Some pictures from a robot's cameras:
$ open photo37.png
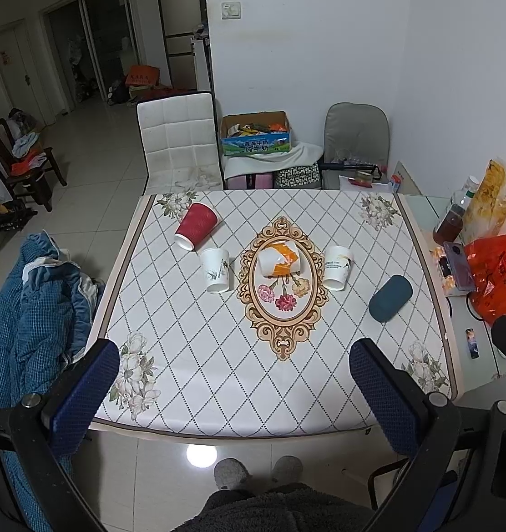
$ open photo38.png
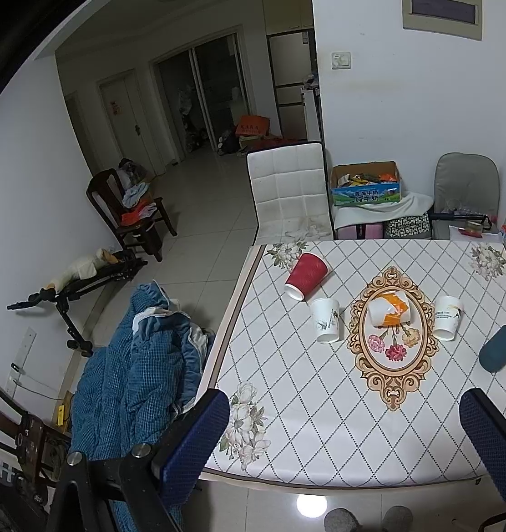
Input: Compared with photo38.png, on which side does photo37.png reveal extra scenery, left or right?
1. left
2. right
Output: 2
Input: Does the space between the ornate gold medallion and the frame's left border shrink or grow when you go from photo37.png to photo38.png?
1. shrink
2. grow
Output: 2
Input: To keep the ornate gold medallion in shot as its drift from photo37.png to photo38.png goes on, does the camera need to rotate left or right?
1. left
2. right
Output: 2
